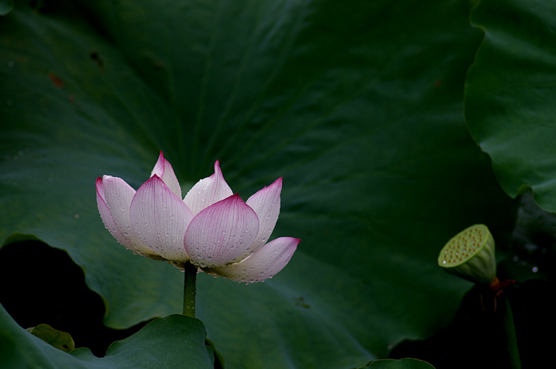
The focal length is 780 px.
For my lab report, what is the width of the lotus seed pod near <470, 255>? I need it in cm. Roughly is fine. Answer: Approximately 6 cm.
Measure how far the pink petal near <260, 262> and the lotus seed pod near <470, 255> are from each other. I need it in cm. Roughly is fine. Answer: My estimate is 24 cm.
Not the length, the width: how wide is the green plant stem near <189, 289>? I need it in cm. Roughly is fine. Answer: Something like 1 cm.
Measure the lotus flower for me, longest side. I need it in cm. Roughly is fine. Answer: I'd put the lotus flower at 17 cm.
